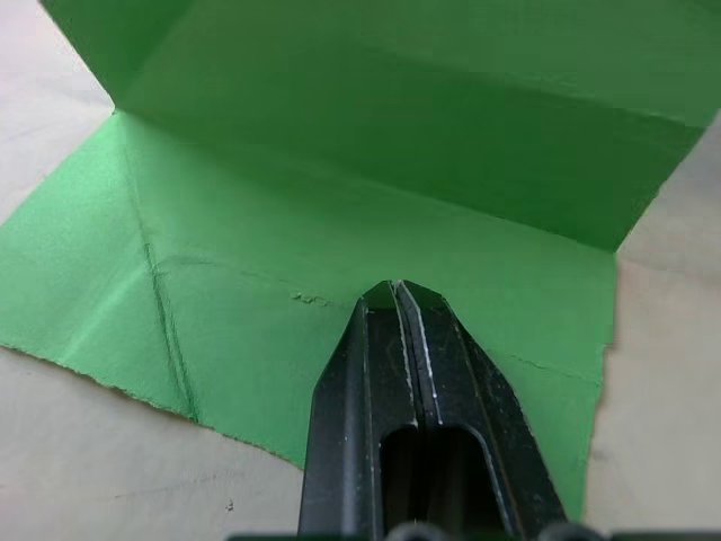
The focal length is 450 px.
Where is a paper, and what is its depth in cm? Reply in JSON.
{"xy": [156, 267], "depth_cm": 10.2}
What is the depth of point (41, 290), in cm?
10.1
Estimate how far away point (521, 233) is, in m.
0.11
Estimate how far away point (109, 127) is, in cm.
13.1
